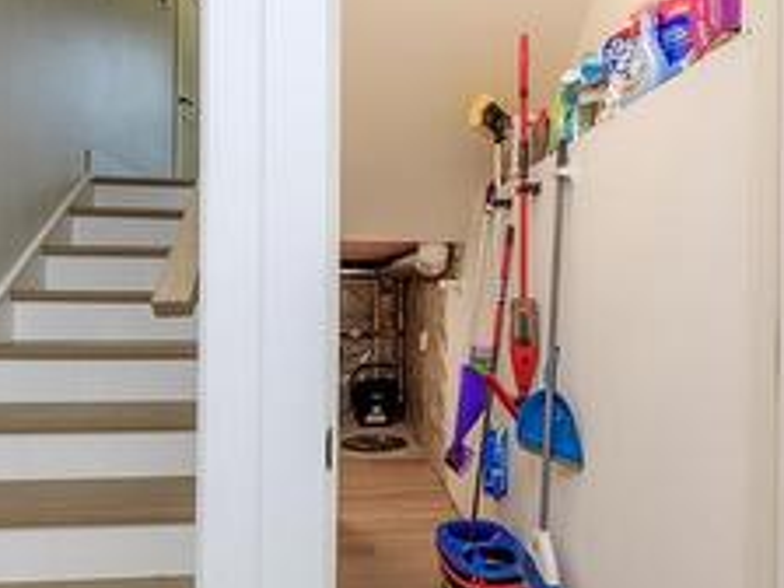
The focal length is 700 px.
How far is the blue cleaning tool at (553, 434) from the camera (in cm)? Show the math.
Edges: (556, 390), (556, 464)
Physical size across the view ≈ 18.7 cm
Size in the image = 464 - 390 = 74 px
Depth = focal length * physical size / size in the image = 700 * 18.7 / 74 = 176.9 cm
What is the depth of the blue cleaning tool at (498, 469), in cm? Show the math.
Edges: (496, 428), (496, 501)
Physical size across the view ≈ 23.9 cm
Size in the image = 501 - 428 = 73 px
Depth = focal length * physical size / size in the image = 700 * 23.9 / 73 = 229.2 cm
